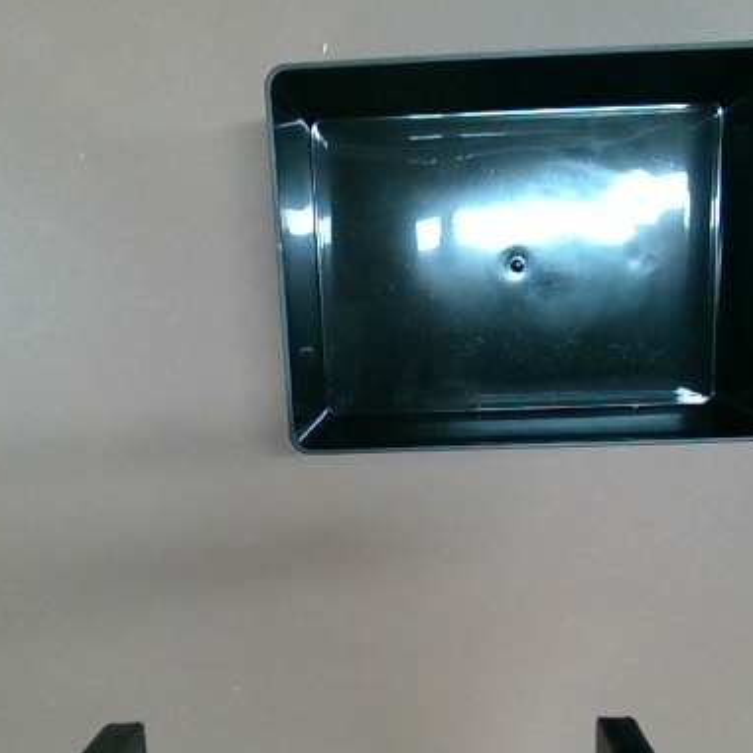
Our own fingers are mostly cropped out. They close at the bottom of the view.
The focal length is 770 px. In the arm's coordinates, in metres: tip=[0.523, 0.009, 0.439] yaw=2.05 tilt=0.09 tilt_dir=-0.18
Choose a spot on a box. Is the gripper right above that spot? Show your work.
Box: pixel (294, 257)
Going straight down, the gripper lands at: (433, 435)
Gap right in the picture ≈ -0.097 m
Gap up in the picture ≈ 0.128 m
Picture right, in the arm's axes = (cos(yaw), sin(yaw)) = (cos(2.05), sin(2.05)) = (-0.461, 0.887)
Picture up, in the arm's axes = (-sin(yaw), cos(yaw)) = (-0.887, -0.461)
Move = gap right · picture right + gap up · picture up = -0.097 · (-0.461, 0.887) + 0.128 · (-0.887, -0.461) = (-0.069, -0.145) m
New position = tip + move = (0.523, 0.009) + (-0.069, -0.145) = (0.454, -0.136) m
Length of the move = √((-0.069)² + (-0.145)²) = 0.161 m
Lined up (within 0.02 m)? 0.161 ≥ 0.02, so no
